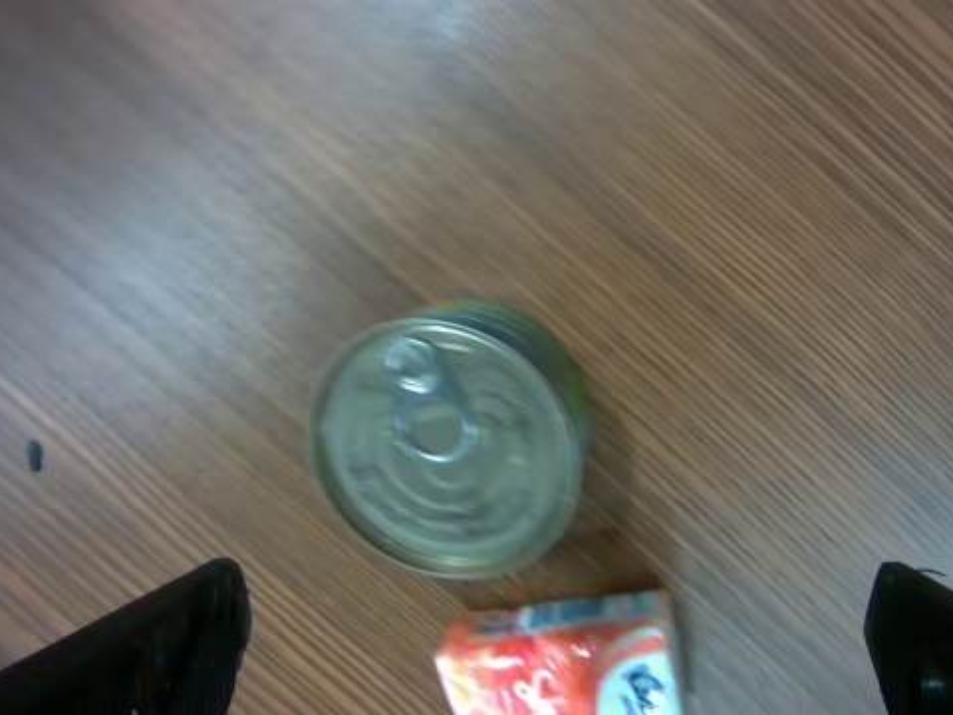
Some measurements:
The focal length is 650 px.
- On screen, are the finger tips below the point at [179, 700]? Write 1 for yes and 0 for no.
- 0.
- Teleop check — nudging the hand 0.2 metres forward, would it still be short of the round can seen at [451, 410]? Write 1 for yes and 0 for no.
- 0
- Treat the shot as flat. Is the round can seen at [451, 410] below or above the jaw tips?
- Above.
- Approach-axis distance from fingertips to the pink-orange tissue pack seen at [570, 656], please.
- About 63 millimetres.
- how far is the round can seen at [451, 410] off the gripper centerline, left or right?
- Left by 29 millimetres.
